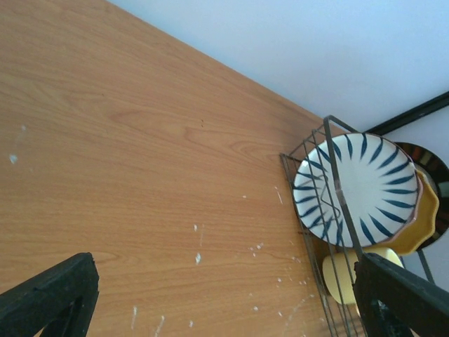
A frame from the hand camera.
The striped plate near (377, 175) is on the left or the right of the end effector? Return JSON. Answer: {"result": "right"}
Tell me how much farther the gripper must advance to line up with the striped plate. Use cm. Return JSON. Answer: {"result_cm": 33.8}
